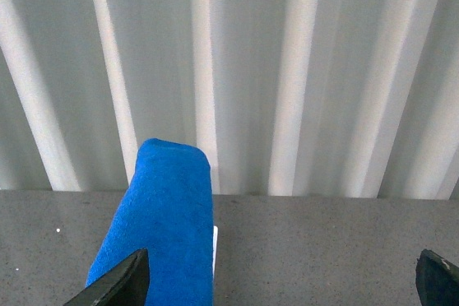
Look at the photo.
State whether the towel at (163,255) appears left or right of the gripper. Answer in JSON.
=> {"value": "left"}
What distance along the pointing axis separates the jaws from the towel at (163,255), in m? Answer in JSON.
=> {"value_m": 0.157}
